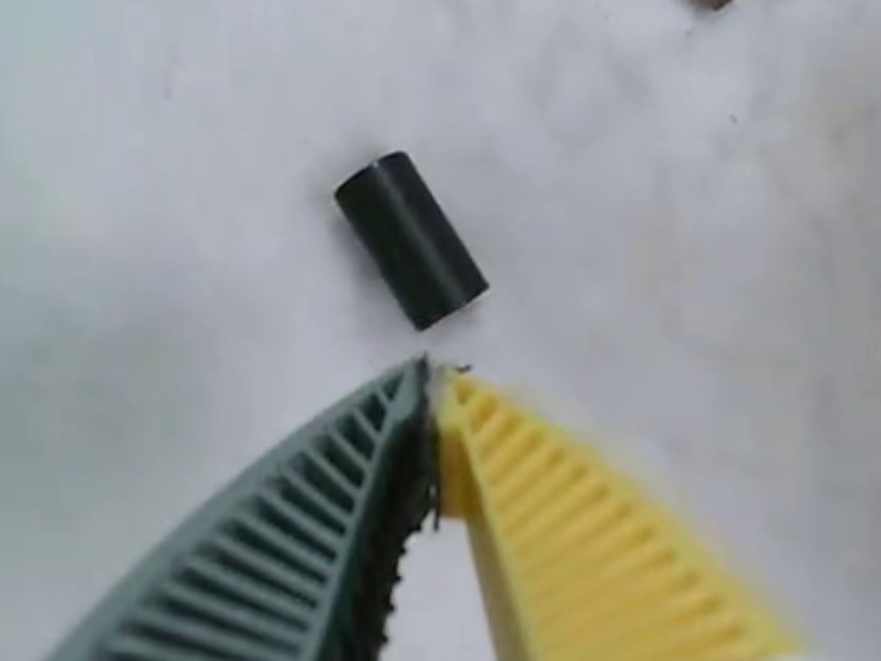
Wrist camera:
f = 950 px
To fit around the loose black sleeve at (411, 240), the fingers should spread 17 millimeters.
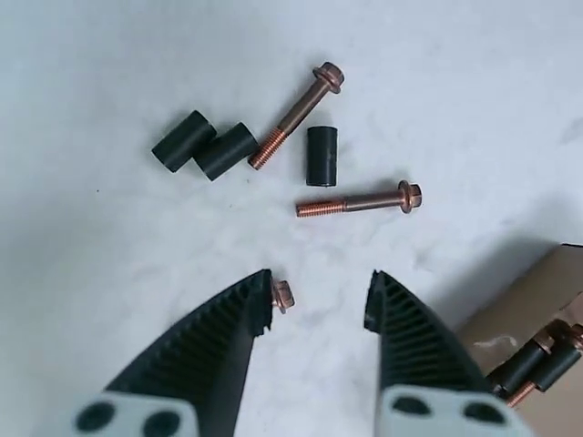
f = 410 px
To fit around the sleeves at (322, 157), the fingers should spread 17 millimeters.
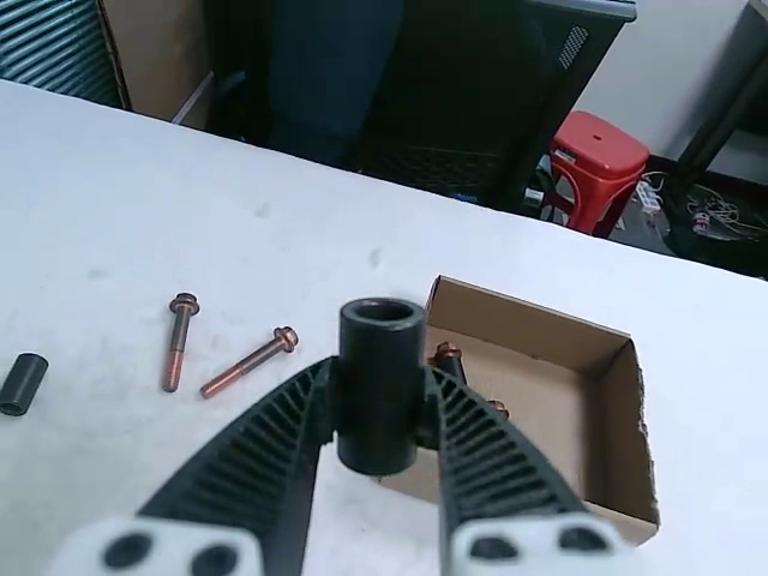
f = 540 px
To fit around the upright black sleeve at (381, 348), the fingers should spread 20 millimeters.
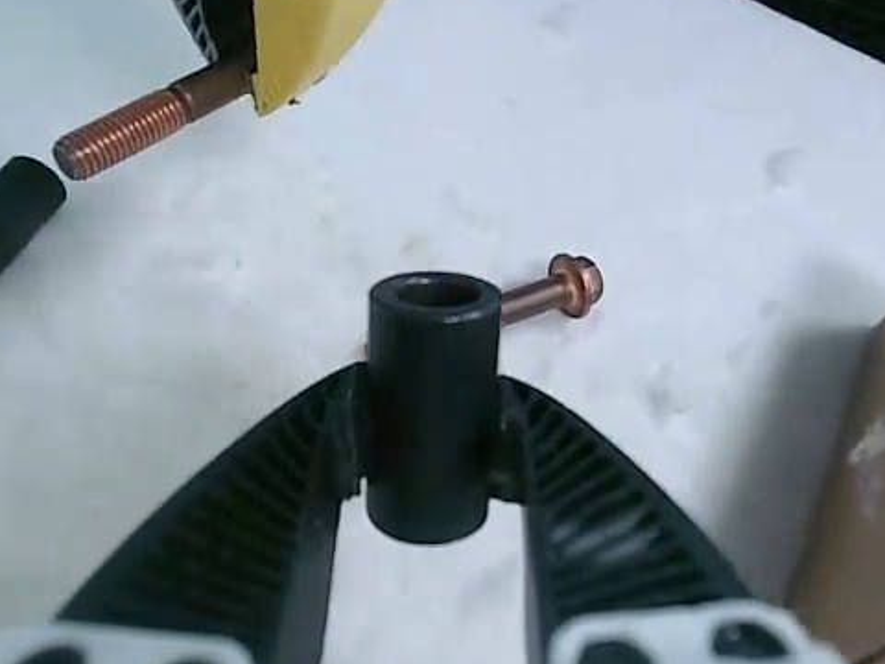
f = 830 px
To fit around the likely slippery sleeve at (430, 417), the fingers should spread 21 millimeters.
